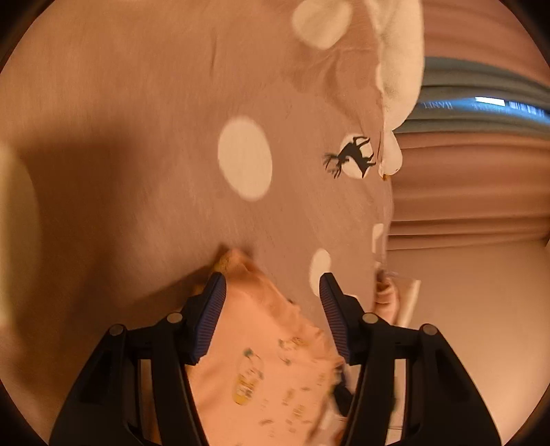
Identify whichever of the peach garment near 265,364 and the dotted bedspread near 138,137 lies farther from the camera. -> peach garment
How far is the spot at pixel 339,101 located from the spot at pixel 228,190? Give it in metres. Leave out the unit. -> 0.173
From where this photo was taken, how far away is the spot at pixel 428,315? Give it in metres. Leave out the unit. -> 0.966
If I'm looking through this camera, how far away is the spot at pixel 289,330? Give it in metres. Leave out the unit. -> 0.200
The dotted bedspread near 138,137 and the peach garment near 265,364: distance? Give it in metres. Leave out the unit. -> 0.212
